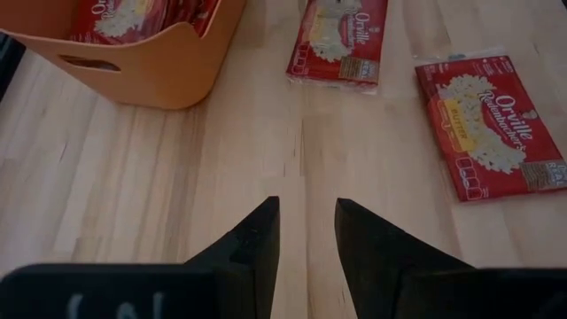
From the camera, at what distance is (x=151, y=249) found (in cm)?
27.2

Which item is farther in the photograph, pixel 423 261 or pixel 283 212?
pixel 283 212

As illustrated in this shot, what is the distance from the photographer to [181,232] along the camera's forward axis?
0.277 m

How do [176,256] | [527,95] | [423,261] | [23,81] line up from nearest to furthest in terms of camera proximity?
[423,261] → [176,256] → [527,95] → [23,81]

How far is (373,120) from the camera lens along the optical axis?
0.313m

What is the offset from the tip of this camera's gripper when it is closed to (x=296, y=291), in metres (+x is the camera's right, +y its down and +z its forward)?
(0.000, 0.095, 0.141)

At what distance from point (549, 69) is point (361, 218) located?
38.7 centimetres

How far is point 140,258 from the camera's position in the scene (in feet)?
0.884

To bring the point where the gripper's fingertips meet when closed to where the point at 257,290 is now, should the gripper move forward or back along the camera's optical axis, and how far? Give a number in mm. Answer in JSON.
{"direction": "back", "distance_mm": 48}

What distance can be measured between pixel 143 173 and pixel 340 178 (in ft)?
0.679

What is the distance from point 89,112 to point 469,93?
0.434 m

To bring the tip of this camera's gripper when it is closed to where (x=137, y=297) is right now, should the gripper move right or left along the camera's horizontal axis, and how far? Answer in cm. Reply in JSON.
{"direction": "left", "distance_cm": 2.8}

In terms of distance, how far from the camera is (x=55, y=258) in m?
0.274

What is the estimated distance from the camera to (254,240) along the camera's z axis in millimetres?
70

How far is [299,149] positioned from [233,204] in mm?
88

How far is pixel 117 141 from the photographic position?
0.323m

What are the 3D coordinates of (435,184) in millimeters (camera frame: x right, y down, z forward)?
(147, 22, 280)

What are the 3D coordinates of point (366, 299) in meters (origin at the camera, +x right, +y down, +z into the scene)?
(0.022, 0.038, 0.079)

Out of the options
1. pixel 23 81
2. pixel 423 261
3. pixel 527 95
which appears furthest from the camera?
pixel 23 81

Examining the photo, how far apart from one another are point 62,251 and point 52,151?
12.0 cm

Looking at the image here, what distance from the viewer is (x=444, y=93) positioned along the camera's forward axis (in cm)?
30.8

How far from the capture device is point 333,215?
275 mm

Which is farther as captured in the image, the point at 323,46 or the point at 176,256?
the point at 323,46

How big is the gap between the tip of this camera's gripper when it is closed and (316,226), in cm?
16.9

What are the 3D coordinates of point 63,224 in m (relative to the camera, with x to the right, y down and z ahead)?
(-0.225, 0.063, 0.288)

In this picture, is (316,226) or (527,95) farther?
(527,95)

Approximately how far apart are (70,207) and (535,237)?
1.476ft
